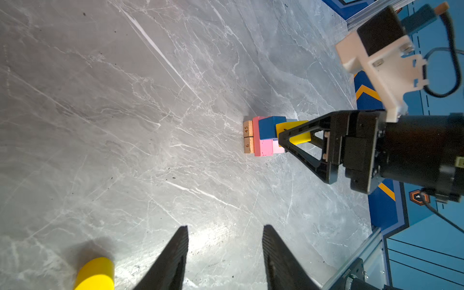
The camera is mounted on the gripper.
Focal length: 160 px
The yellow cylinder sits 14 centimetres from the camera.
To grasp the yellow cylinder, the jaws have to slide left.
